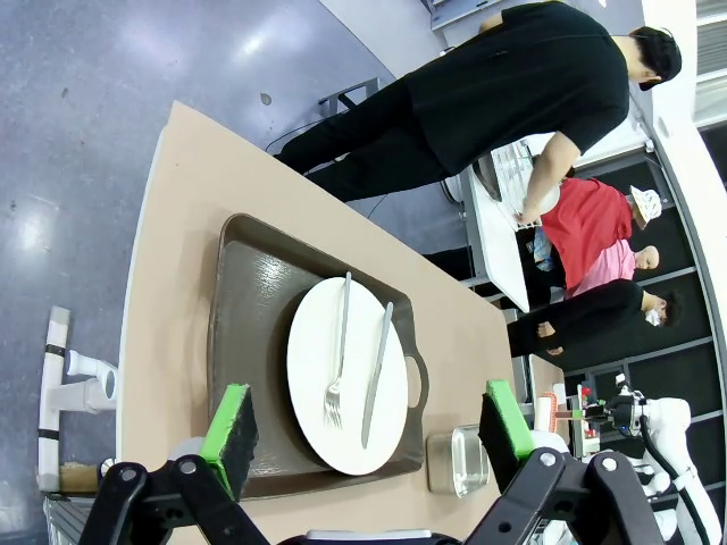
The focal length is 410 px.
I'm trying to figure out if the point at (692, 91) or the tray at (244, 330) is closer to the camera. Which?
the tray at (244, 330)

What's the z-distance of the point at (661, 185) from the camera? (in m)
3.301 m

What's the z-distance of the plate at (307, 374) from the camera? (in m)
0.453 m

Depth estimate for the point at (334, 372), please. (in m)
0.494 m

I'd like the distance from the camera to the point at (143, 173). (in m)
1.259 m

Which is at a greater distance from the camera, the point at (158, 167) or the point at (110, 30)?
the point at (110, 30)

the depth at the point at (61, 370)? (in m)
0.886 m

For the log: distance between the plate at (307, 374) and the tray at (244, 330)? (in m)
0.088 m

